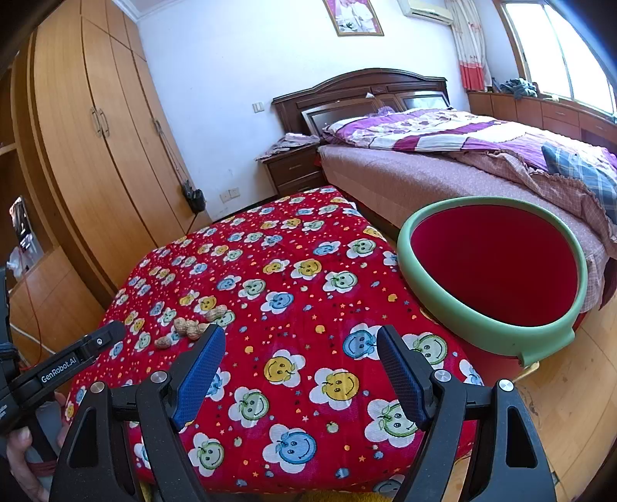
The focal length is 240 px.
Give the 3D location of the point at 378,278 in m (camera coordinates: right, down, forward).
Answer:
(0.077, 0.014, 0.236)

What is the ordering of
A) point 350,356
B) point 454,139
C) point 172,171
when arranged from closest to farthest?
point 350,356
point 454,139
point 172,171

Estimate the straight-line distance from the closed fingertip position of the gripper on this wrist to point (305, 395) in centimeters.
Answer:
7.2

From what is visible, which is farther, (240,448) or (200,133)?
(200,133)

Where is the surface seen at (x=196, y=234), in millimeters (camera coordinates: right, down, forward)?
(-270, -76, 561)

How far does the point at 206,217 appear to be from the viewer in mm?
1901

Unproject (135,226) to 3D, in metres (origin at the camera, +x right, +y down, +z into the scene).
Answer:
(-0.662, -0.149, 0.763)

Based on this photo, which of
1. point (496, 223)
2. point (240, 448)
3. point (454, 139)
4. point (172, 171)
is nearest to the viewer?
point (240, 448)

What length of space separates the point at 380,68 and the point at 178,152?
2.06m

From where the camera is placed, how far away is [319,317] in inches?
8.87

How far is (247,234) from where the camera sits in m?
0.45

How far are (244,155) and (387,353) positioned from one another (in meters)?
2.10

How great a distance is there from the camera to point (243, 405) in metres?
0.17

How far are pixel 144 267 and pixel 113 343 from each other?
1.491 feet

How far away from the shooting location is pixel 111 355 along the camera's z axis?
27.0 centimetres

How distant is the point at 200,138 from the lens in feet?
5.54

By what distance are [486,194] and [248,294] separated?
68.3 cm

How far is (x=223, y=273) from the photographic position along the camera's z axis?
0.36m

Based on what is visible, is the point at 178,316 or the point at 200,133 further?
the point at 200,133

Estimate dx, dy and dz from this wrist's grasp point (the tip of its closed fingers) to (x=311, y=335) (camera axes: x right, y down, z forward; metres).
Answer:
(0.006, 0.028, 0.081)

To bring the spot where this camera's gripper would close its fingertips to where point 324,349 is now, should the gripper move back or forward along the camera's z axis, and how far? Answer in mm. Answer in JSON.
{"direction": "forward", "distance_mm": 64}

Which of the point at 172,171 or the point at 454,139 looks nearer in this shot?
the point at 454,139

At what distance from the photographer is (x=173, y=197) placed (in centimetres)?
128.6

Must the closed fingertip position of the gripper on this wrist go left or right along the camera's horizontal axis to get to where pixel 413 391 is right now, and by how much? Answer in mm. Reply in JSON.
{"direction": "right", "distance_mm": 36}

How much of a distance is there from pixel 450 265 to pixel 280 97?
6.585 ft

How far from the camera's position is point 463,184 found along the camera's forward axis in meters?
0.60

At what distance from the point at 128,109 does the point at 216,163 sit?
1022 millimetres
